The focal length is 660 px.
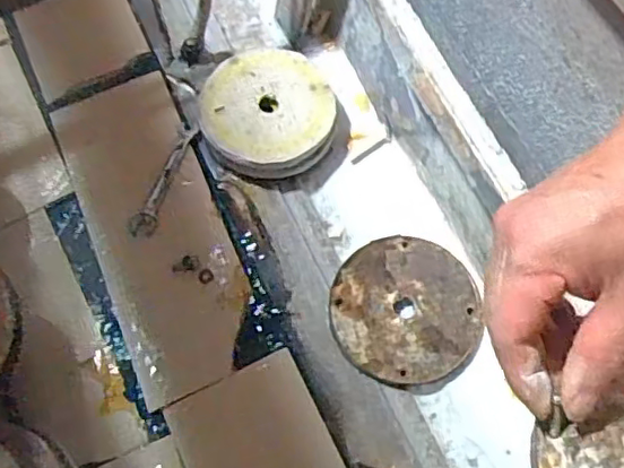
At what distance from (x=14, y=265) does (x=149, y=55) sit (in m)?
0.236

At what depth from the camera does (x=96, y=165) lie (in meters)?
0.617

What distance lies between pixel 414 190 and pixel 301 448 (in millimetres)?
243

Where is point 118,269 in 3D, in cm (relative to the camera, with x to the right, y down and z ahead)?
(-16.7, 3.1, 57.0)

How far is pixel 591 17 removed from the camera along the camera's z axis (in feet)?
1.470

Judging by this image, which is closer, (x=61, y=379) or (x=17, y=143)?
(x=61, y=379)

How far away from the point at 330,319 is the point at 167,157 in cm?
21.6

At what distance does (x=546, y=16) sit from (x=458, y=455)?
1.126 feet

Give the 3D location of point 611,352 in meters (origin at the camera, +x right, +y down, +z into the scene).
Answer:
(0.127, 0.050, 0.281)

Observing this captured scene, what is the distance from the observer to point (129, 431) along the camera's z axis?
1.710 ft

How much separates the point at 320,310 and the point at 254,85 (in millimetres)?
208

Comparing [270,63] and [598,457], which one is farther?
[270,63]

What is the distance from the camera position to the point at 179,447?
51.3cm

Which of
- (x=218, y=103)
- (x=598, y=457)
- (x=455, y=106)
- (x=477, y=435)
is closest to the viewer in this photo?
(x=598, y=457)

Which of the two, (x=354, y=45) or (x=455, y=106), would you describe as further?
(x=354, y=45)

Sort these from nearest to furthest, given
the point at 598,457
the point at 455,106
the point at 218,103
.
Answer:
the point at 598,457, the point at 455,106, the point at 218,103

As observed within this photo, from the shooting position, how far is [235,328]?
547 millimetres

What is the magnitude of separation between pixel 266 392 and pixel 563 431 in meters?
0.269

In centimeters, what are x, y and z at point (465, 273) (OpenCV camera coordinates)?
(12.8, 3.3, 55.6)

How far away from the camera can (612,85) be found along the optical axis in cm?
46.0

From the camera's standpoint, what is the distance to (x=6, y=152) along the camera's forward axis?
623 mm

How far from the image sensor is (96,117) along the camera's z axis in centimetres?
63.9

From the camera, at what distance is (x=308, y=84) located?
1.957ft
